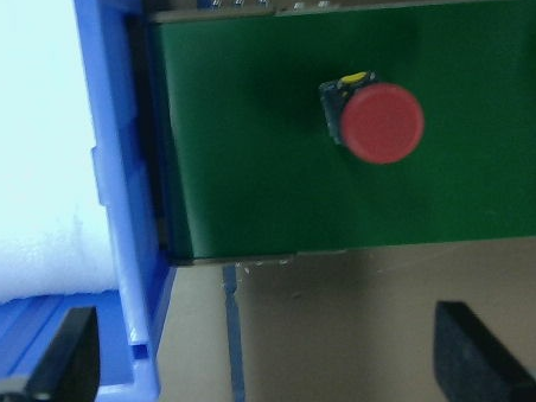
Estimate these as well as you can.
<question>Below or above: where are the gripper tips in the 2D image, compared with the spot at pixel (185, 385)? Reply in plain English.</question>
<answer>The gripper tips appear above the spot at pixel (185, 385) in the 2D image.</answer>
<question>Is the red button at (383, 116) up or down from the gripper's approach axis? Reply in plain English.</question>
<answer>To aim directly at the red button at (383, 116), the end effector must shift, in its own frame, up.</answer>
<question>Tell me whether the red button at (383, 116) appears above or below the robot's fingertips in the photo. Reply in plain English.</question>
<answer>The red button at (383, 116) appears above the robot's fingertips in the photo.</answer>
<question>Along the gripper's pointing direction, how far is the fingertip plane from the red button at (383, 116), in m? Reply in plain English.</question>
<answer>The red button at (383, 116) lies ahead of the gripper tips, along the gripper axis, by 0.134 meters.</answer>
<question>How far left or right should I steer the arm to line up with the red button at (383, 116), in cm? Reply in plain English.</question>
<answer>The side-to-side move that centers the gripper on the red button at (383, 116) is 7.3 centimeters to the right.</answer>
